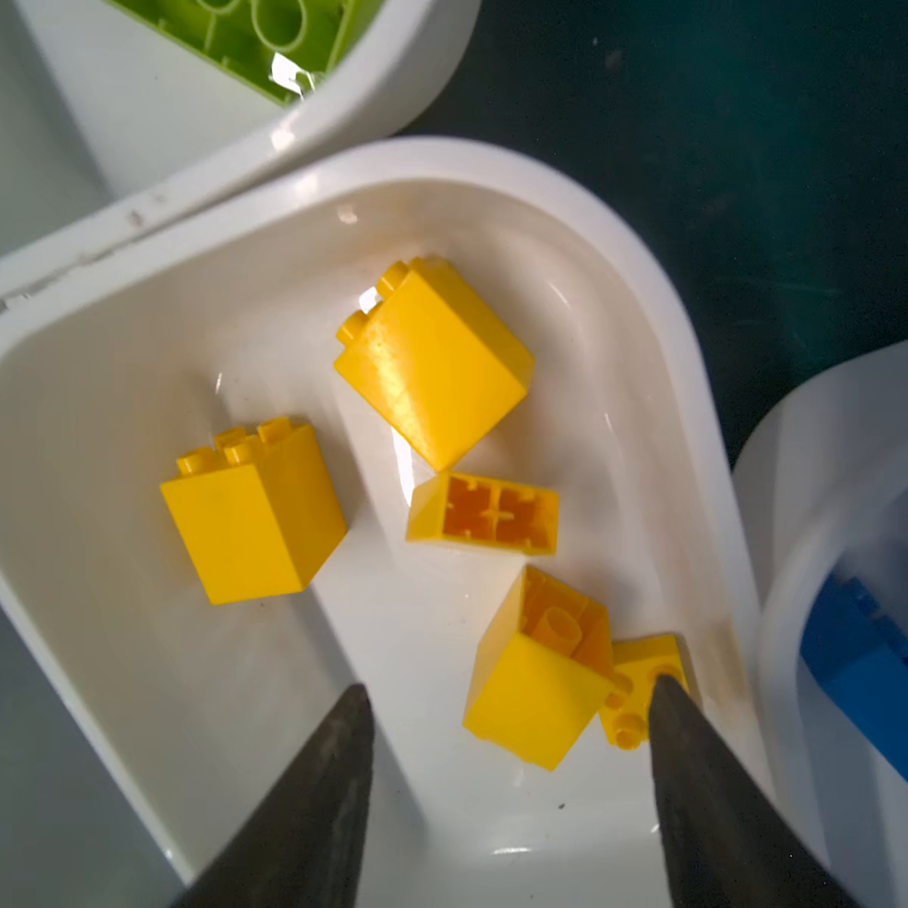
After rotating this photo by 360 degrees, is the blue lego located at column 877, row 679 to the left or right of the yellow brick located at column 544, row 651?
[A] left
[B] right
B
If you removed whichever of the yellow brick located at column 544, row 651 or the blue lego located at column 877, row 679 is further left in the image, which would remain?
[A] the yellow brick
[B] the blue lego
B
